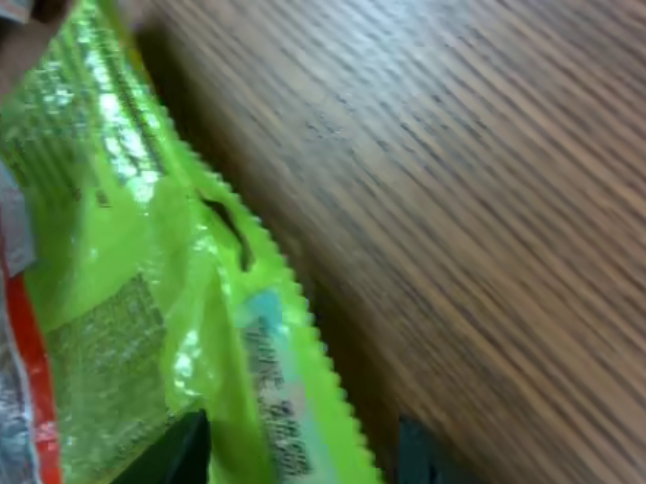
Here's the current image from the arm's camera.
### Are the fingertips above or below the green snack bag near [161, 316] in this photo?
Below

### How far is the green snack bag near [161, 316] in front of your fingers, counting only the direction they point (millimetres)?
21 millimetres

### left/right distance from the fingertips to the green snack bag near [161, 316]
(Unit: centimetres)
Left: 3.2 centimetres

